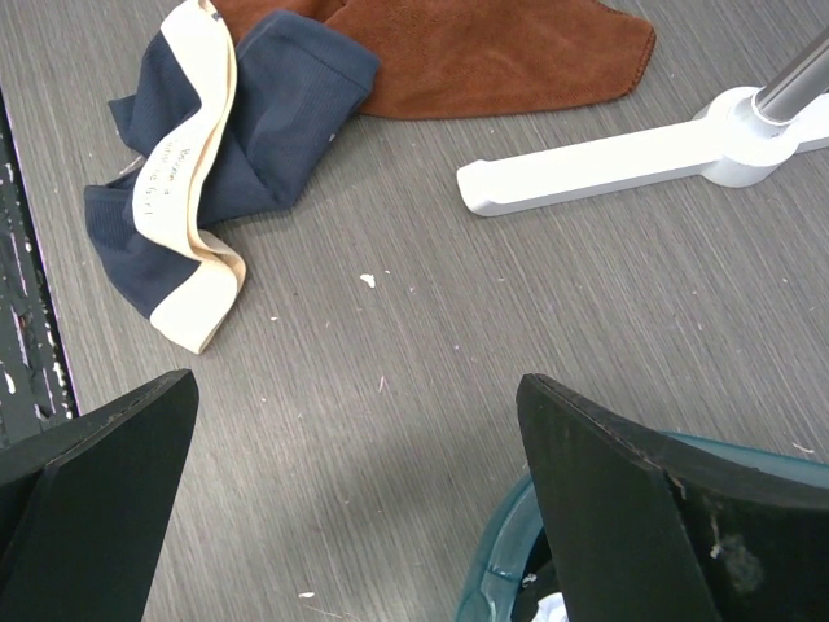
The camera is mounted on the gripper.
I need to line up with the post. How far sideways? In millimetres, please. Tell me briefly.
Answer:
About 240 mm to the right, I think.
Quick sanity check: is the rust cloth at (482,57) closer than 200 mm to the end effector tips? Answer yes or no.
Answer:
no
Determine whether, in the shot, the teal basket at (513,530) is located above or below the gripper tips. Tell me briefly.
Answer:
In the shot, the teal basket at (513,530) is below the gripper tips.
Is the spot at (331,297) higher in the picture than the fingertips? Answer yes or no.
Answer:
Yes.
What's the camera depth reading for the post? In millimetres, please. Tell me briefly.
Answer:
Depth: 283 mm.
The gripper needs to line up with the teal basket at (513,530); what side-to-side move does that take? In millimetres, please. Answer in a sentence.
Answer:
It comes to 66 mm to the right.
